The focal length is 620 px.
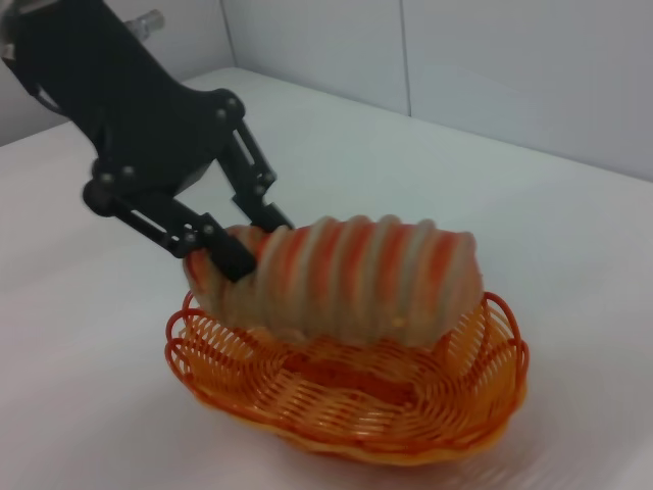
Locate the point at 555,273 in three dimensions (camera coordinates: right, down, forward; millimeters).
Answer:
(144, 17, 403)

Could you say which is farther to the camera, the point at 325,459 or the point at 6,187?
the point at 6,187

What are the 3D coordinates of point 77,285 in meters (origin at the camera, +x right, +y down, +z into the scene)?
(-0.201, 0.031, 0.490)

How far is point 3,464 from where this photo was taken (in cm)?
34.2

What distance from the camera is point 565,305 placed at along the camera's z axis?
37.5 centimetres

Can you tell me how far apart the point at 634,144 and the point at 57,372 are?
1.448ft

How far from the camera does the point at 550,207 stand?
470 millimetres

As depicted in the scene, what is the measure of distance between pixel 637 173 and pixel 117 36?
39.6 cm

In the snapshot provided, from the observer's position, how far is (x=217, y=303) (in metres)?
0.305

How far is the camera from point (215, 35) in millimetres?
950

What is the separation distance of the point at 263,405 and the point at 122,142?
15.8cm

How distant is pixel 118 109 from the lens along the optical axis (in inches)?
10.06

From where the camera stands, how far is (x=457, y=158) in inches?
22.33

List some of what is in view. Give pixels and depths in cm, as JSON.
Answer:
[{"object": "basket", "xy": [388, 409], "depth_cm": 31.9}, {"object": "bread", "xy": [347, 277], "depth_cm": 28.0}]

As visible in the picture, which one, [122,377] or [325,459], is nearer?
[325,459]

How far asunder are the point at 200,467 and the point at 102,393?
96mm

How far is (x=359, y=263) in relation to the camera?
280 mm

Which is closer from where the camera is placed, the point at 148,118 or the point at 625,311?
the point at 148,118
